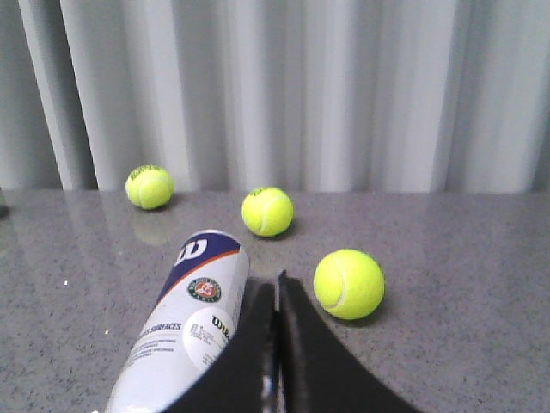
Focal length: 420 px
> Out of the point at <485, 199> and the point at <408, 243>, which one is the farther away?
The point at <485, 199>
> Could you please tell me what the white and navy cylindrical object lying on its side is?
A tennis ball can
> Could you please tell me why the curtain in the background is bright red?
The curtain in the background is actually grey, not red.
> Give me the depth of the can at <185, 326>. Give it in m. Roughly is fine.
0.31 meters
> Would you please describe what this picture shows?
Three yellow tennis balls and a white and navy Wilson tennis ball can rest on a dark speckled surface in front of a grey curtain, with a dark gripper at the bottom edge.
